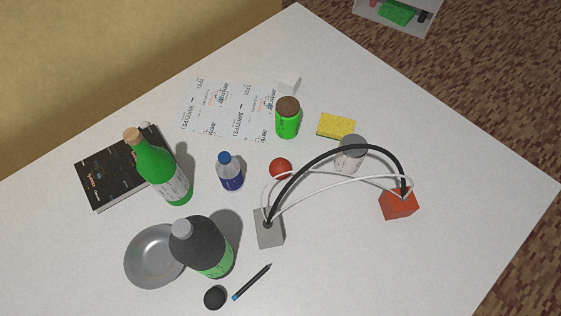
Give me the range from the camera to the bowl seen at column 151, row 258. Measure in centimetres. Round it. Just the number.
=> 74
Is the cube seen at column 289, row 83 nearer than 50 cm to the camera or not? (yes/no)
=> no
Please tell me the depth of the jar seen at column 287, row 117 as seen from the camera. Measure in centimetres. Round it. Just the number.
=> 80
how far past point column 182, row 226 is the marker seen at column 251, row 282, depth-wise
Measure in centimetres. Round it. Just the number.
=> 24
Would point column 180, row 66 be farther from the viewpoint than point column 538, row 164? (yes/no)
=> no
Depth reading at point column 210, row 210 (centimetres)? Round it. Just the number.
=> 80
